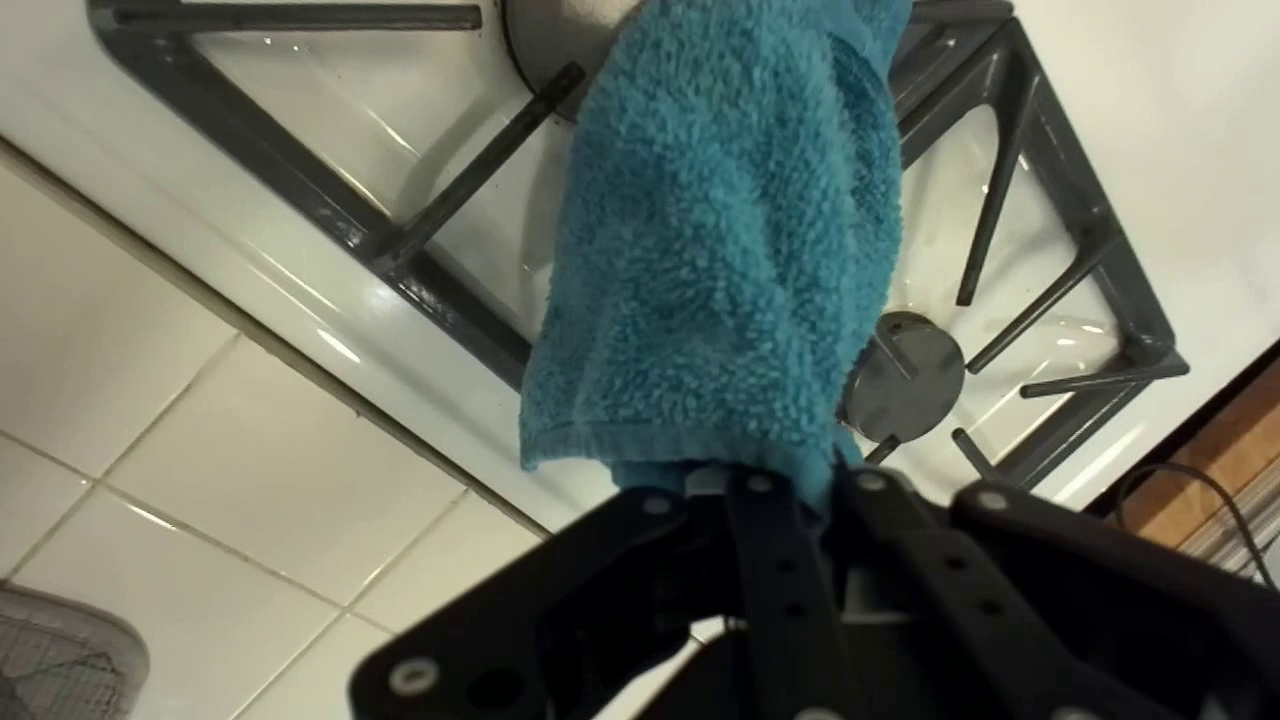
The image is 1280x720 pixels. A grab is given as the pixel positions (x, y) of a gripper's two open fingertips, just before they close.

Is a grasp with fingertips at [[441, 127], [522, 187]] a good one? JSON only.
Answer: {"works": true}

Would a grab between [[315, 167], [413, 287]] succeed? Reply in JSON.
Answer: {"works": false, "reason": "slips"}

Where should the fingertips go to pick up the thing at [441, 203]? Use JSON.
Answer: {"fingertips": [[442, 136], [506, 195]]}

